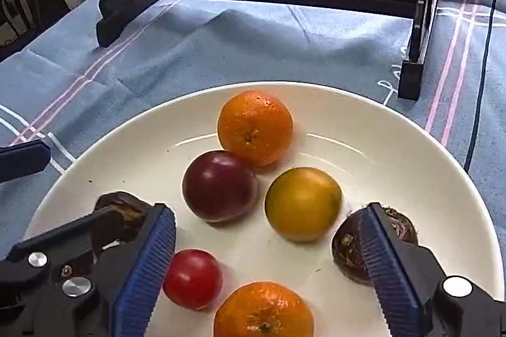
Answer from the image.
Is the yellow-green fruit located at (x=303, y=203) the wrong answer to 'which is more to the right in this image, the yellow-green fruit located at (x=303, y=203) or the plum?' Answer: no
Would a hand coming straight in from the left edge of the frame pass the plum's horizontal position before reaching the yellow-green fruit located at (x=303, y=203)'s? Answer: yes
